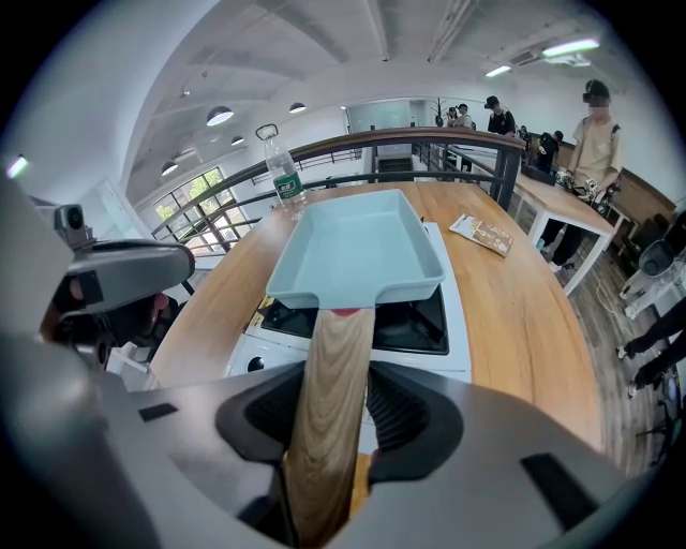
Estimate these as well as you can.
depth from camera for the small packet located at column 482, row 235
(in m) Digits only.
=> 0.299
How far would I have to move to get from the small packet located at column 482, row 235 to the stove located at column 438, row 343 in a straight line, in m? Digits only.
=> 0.332
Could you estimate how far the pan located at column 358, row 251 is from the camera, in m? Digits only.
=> 0.173
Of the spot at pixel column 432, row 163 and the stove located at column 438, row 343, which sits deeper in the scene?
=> spot at pixel column 432, row 163
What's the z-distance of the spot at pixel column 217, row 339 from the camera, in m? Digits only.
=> 0.283
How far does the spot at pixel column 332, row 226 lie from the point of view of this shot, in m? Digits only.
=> 0.219
